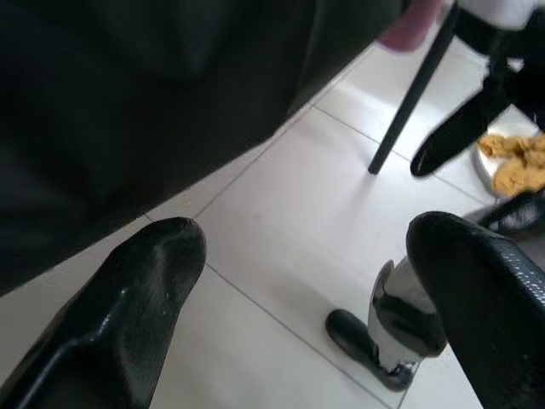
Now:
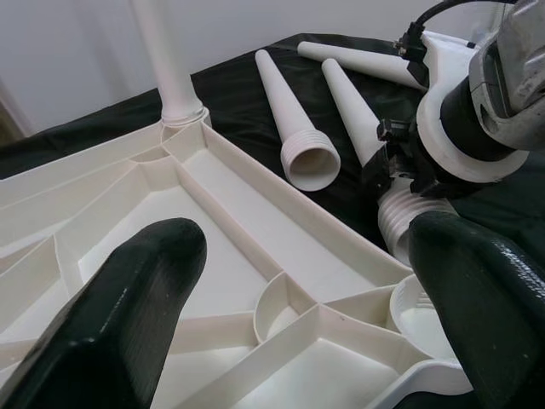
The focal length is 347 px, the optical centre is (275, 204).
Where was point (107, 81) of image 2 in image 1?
out of view
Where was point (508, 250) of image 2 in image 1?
on the gripper
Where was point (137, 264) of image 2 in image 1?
on the gripper
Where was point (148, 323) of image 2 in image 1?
on the gripper
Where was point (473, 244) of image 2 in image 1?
on the gripper
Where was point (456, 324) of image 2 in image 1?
on the gripper
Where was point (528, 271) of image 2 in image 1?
on the gripper
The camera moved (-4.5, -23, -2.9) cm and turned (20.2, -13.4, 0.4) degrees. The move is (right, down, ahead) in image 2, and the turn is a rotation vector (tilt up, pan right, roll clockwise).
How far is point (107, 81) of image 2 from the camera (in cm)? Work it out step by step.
Match in image 1: out of view, so can't triangulate
Estimated depth ≈ 59.0 cm
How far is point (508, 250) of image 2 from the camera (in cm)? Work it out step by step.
Match in image 1: it moves with the camera, so can't triangulate
Estimated depth ≈ 6.8 cm
